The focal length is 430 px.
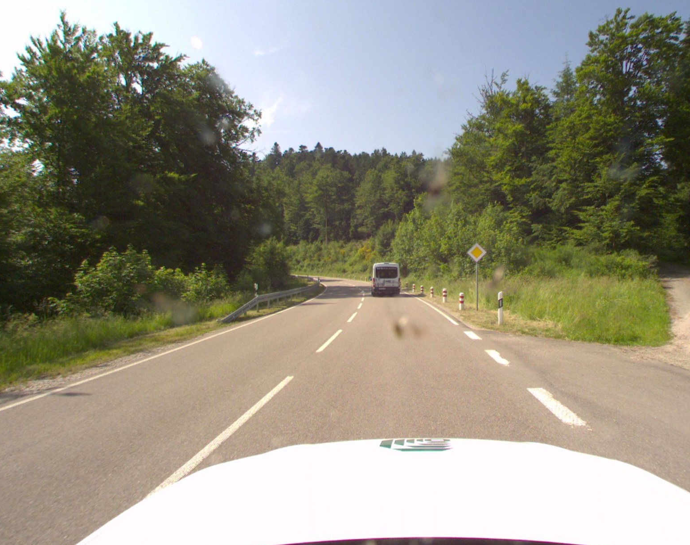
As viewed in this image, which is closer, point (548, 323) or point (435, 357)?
point (435, 357)

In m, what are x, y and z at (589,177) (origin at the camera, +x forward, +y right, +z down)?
(36.67, 22.38, -8.64)

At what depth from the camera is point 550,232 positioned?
36100 mm

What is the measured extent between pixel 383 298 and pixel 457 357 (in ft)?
68.4

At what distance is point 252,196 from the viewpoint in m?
57.9

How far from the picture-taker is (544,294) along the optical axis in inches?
634

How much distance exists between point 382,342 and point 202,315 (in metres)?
10.5

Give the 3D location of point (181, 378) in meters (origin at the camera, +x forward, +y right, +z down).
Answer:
(7.53, -2.59, 1.71)

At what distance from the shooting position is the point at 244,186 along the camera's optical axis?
57452mm

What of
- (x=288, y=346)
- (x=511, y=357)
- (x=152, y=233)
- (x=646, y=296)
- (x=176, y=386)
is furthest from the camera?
(x=152, y=233)

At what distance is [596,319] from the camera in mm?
11232

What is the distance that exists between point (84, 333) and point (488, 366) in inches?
402

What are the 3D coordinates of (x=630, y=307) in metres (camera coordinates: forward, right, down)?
(13.57, 9.84, 1.20)

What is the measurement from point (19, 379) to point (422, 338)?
7.77 meters

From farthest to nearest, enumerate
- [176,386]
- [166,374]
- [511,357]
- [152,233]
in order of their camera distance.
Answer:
1. [152,233]
2. [166,374]
3. [511,357]
4. [176,386]

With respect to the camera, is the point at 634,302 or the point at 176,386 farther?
the point at 634,302

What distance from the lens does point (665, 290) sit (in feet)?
65.0

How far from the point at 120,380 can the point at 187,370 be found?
1.00m

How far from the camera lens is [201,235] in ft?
139

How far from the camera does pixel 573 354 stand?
789 centimetres

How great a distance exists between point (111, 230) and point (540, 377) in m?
29.5

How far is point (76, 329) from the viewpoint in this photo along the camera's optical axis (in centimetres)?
1204

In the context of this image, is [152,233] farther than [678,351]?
Yes
